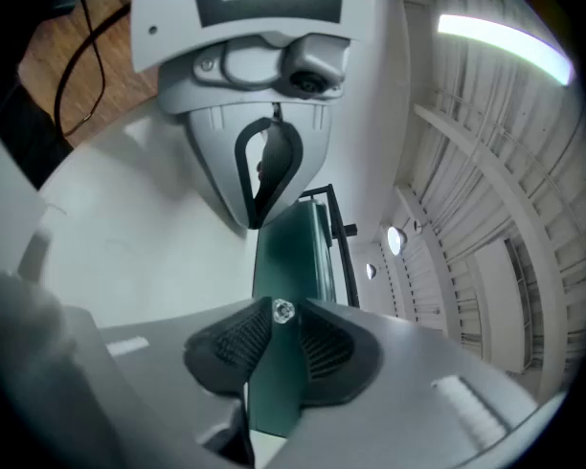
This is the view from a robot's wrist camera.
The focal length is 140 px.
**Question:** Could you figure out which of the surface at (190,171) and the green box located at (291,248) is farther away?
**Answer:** I think the green box located at (291,248).

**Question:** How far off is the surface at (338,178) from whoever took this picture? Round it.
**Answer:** Its depth is about 2.30 metres.

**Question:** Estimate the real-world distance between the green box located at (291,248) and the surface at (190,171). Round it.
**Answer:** About 0.11 metres apart.

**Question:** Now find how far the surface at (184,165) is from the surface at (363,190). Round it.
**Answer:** Around 2.91 metres, point to point.

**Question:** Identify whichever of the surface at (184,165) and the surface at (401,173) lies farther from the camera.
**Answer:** The surface at (401,173), by depth.

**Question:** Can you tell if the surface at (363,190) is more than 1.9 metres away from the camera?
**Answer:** Yes

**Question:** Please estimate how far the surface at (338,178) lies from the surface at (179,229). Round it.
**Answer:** 2.55 metres

